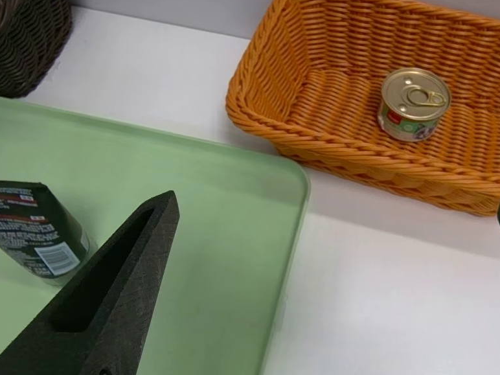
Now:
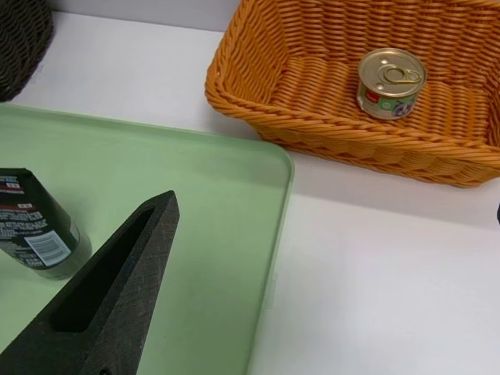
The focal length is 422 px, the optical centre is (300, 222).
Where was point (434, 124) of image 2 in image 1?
[455, 149]
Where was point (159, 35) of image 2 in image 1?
[178, 37]
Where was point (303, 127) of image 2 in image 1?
[324, 149]
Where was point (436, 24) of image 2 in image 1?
[463, 47]
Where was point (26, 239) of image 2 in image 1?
[36, 249]
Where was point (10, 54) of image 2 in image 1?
[28, 50]
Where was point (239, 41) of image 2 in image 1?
[262, 54]
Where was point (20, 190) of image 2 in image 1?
[33, 202]
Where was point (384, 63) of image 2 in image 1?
[408, 83]
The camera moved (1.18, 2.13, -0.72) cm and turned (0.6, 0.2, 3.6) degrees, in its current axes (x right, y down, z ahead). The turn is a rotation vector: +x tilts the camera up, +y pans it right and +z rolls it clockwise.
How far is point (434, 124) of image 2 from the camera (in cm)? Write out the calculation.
Match in image 1: (455, 149)
Lens distortion: small
Without the rotation = (455, 149) rotated by (-0.6, -0.2, -3.6) degrees = (448, 144)
Disparity in y = 144 − 124 = 20 px
Pixels from centre = 144 − 222 = -78 px
Depth = (focal length × move down − pixels from centre × move ahead) ÷ disparity = (422 × 2.13 − (-78) × (-0.72)) ÷ 20 = (898.86 − 56.16) ÷ 20 = 842.7 ÷ 20 = 42.1 cm
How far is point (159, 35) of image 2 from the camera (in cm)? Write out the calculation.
Match in image 1: (178, 37)
Lens distortion: small
Without the rotation = (178, 37) rotated by (-0.6, -0.2, -3.6) degrees = (166, 50)
Disparity in y = 50 − 35 = 15 px
Pixels from centre = 50 − 222 = -172 px
Depth = (focal length × move down − pixels from centre × move ahead) ÷ disparity = (422 × 2.13 − (-172) × (-0.72)) ÷ 15 = (898.86 − 123.84) ÷ 15 = 775.02 ÷ 15 = 51.7 cm
